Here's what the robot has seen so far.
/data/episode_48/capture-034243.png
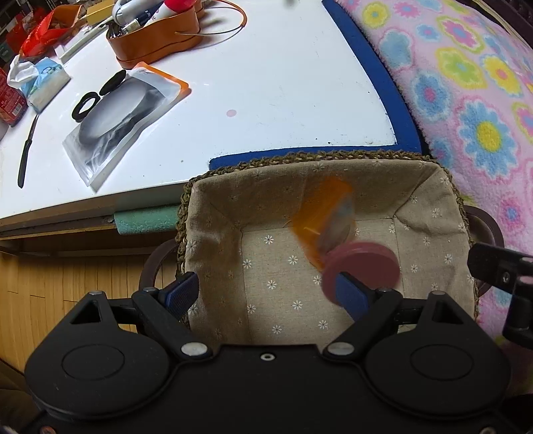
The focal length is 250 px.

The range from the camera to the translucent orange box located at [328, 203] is 20.8 cm.
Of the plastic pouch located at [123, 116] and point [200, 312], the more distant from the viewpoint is the plastic pouch located at [123, 116].
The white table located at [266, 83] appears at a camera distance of 24.6 cm.
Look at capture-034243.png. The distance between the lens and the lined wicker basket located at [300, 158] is 17.9 cm.
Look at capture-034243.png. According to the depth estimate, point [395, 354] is 5.2 cm from the camera.
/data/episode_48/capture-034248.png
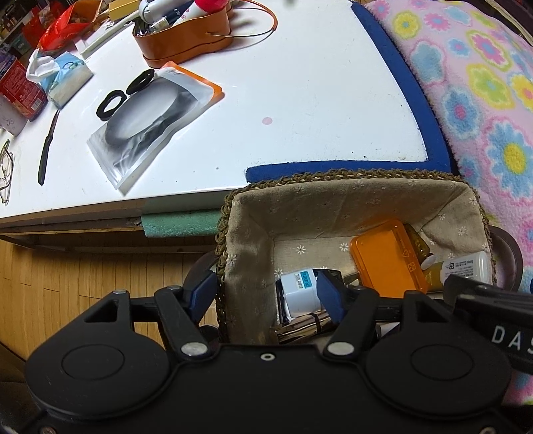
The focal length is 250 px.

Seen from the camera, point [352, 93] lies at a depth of 24.2 cm.
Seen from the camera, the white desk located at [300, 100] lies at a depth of 24.2 cm.
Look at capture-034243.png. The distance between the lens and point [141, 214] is 25.0 cm.
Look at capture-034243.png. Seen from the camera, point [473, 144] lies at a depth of 16.2 cm.
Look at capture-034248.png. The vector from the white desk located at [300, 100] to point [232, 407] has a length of 26.2 cm.
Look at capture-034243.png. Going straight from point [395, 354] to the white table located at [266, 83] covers 26.9 cm.
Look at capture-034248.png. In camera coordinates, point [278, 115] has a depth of 23.8 cm.
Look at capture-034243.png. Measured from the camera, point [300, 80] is 24.7 cm away.
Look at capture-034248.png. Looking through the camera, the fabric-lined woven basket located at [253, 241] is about 20.3 cm away.
